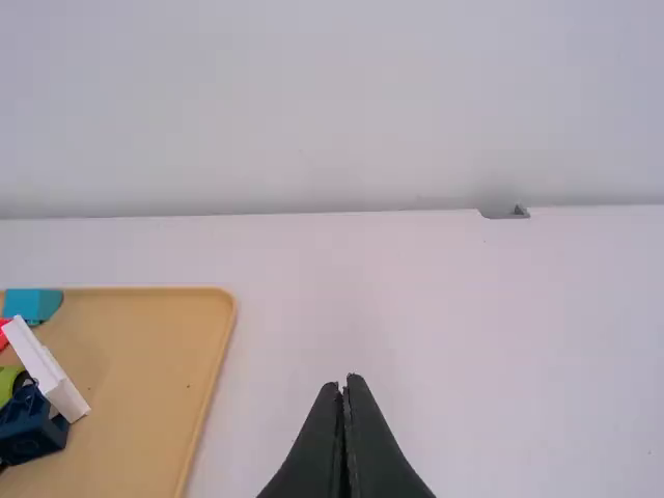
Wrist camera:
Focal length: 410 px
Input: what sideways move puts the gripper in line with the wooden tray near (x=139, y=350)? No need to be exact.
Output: It's 0.18 m left.
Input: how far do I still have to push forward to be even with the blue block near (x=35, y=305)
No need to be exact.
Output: Around 0.24 m to go.
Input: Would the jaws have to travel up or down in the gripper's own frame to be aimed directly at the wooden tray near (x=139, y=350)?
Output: Go down.
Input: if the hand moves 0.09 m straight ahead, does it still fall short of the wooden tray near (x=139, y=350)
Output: Yes
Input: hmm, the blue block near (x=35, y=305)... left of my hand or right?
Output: Going by the photo, left.
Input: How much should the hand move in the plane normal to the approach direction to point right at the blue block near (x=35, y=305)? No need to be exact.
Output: Move 0.28 m left and 0.13 m down.
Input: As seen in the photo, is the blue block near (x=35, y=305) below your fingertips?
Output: No.
